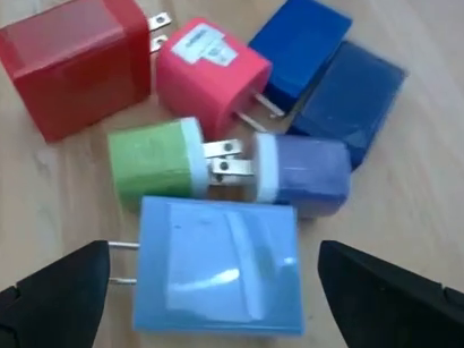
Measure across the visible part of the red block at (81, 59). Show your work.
Actual span ≈ 5.3 cm
Endpoints: (17, 90), (148, 27)
Span in the image = √((148 - 17)² + (90 - 27)²) = 145 px
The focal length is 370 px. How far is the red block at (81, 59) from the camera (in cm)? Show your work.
Depth = focal length × actual span / span in the image = 370 × 5.3 / 145 = 13.5 cm
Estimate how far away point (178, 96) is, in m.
0.154
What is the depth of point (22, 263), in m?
0.141
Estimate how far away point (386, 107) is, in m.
0.161
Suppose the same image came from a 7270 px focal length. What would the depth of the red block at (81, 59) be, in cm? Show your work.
Depth = focal length × actual span / span in the image = 7270 × 5.3 / 145 = 265.7 cm
